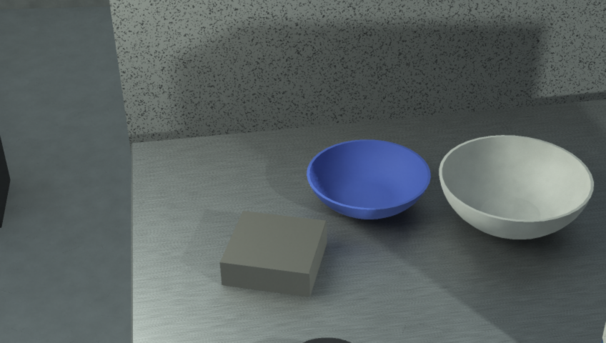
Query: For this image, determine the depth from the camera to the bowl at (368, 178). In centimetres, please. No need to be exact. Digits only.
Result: 109
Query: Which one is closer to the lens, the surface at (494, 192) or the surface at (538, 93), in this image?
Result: surface at (494, 192)
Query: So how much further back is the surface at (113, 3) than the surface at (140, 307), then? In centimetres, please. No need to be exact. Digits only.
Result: 25
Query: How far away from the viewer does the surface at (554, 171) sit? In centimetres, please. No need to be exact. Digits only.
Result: 105
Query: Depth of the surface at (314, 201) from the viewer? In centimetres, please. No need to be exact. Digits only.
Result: 106
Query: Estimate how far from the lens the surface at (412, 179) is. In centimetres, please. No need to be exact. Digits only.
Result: 106
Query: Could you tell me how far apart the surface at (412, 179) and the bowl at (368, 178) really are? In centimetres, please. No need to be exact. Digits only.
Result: 5
